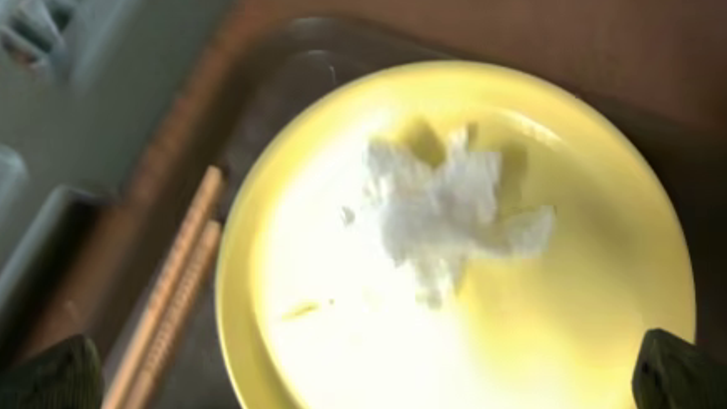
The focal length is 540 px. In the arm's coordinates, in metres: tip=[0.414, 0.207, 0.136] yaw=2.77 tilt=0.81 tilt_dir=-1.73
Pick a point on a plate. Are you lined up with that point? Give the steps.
Plate: pixel (401, 393)
Spot straight below the gripper: (426, 384)
Gap right in the picture ~ -0.011 m
Gap up in the picture ~ -0.003 m
Picture right, in the arm's axes = (cos(yaw), sin(yaw)) = (cos(2.77), sin(2.77)) = (-0.932, 0.363)
Picture up, in the arm's axes = (-sin(yaw), cos(yaw)) = (-0.363, -0.932)
Move = gap right * picture right + gap up * picture up = -0.011 * (-0.932, 0.363) + (-0.003) * (-0.363, -0.932) = (0.011, -0.001) m
Goal = tip + move = (0.414, 0.207) + (0.011, -0.001) = (0.425, 0.206) m
Distance to move = sqrt(0.011**2 + (-0.001)**2) = 0.011 m
Lined up (within 0.02 m)? 0.011 < 0.02, so yes
